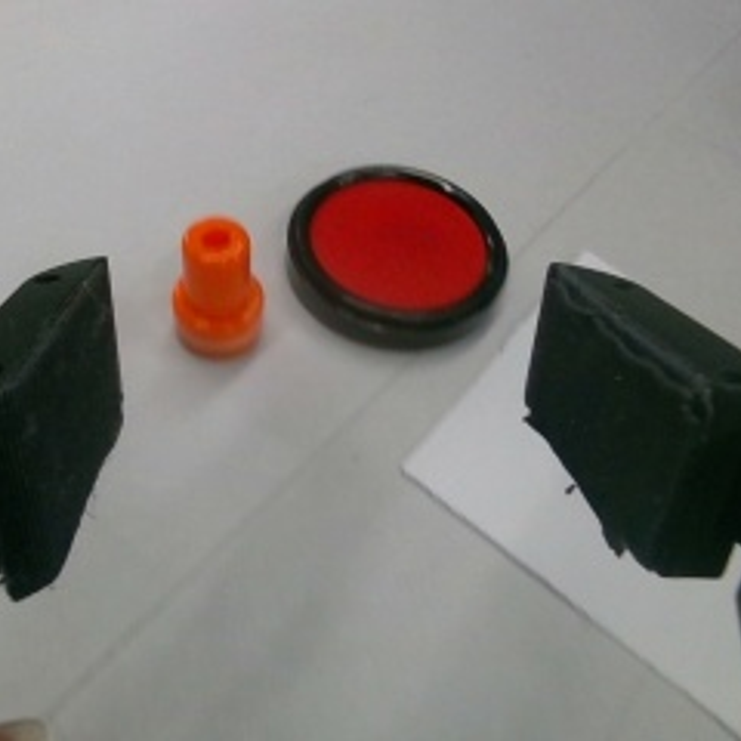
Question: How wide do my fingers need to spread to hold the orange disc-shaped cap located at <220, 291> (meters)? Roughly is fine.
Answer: around 0.02 meters

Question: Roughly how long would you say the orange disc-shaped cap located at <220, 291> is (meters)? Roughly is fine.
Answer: around 0.04 meters

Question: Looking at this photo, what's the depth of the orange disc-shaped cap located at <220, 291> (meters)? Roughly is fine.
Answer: around 0.18 meters

